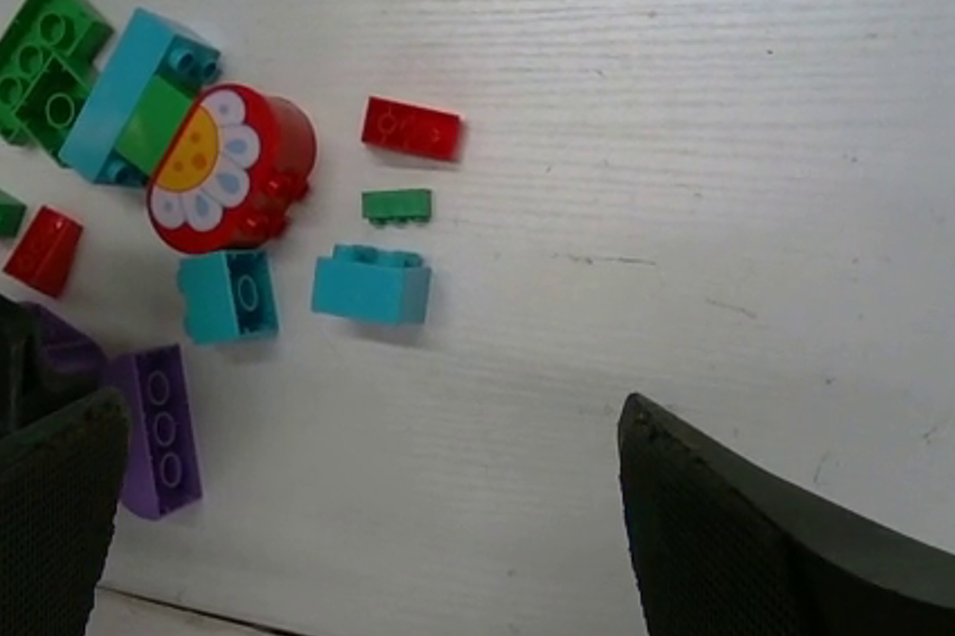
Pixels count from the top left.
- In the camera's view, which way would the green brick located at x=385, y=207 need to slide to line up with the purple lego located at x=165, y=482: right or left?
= left
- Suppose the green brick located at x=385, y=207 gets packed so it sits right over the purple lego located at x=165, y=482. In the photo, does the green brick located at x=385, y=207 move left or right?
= left
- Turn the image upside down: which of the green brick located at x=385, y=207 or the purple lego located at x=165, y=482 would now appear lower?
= the green brick
